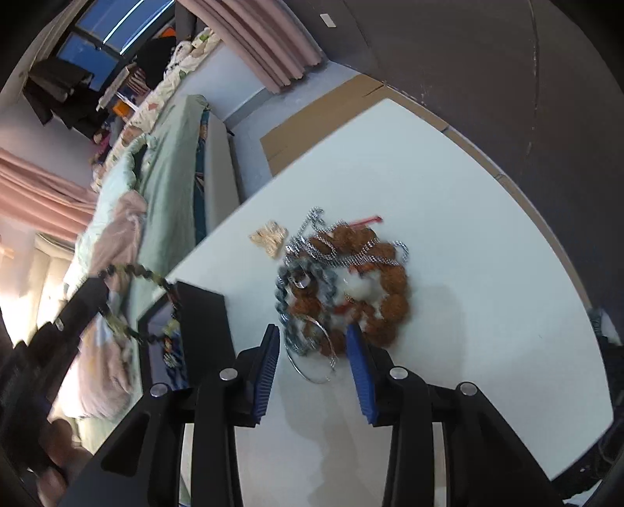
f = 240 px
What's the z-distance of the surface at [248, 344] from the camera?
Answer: approximately 0.206 m
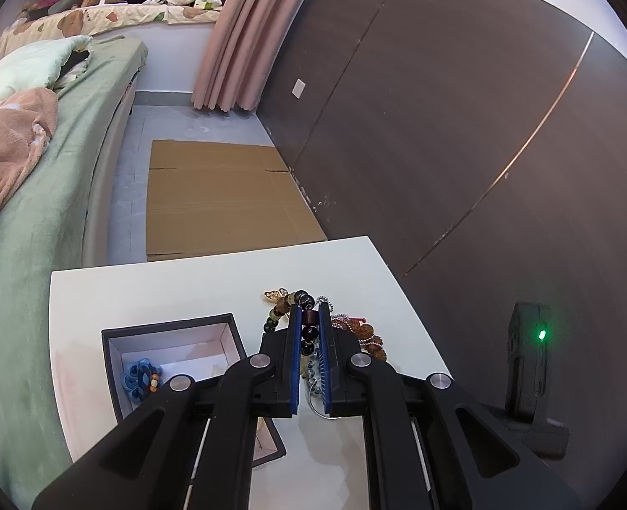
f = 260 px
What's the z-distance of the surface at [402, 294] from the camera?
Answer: approximately 0.368 m
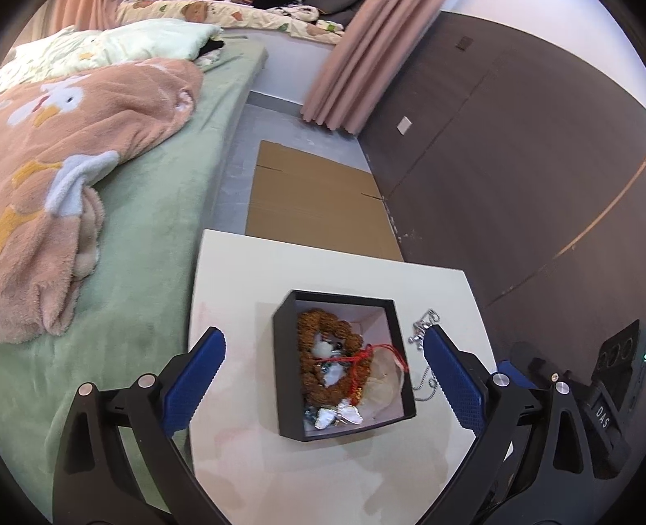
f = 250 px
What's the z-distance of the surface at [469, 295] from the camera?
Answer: approximately 0.403 m
